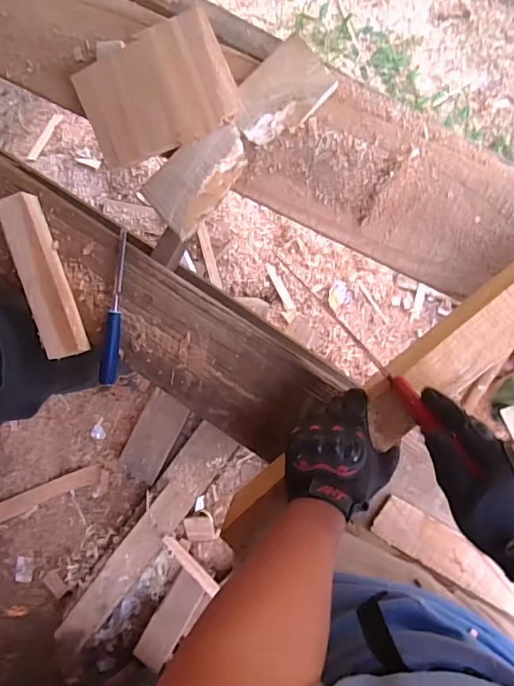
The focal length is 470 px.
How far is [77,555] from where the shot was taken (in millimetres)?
1398

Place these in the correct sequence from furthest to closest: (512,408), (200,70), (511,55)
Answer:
(511,55) → (512,408) → (200,70)

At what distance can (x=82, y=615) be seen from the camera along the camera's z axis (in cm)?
130.8

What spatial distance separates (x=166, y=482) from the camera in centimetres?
131.2

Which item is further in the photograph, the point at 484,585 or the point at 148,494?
the point at 148,494

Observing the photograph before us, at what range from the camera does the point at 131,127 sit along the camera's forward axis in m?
0.627

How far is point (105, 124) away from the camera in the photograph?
63.3cm

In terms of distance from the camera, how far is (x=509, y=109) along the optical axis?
182.7cm

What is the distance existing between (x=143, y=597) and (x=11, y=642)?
46.6cm

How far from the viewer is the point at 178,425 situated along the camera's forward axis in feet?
4.383

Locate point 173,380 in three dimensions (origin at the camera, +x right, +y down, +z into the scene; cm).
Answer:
(-12.3, 5.6, 69.2)

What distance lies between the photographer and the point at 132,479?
135.0 cm

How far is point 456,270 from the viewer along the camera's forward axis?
0.635m

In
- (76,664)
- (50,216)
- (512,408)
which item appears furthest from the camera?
(76,664)

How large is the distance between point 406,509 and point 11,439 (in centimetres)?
124.0

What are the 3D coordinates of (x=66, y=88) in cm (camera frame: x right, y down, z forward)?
(-27.0, -36.2, 67.0)

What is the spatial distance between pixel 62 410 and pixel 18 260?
826 mm

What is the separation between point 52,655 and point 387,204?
1599mm

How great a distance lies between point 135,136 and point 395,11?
1.730 meters

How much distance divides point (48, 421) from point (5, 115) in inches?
39.35

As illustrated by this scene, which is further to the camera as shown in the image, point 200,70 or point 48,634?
point 48,634

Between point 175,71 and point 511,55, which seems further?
point 511,55

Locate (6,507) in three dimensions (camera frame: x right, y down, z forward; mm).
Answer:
(-759, 499, 1434)
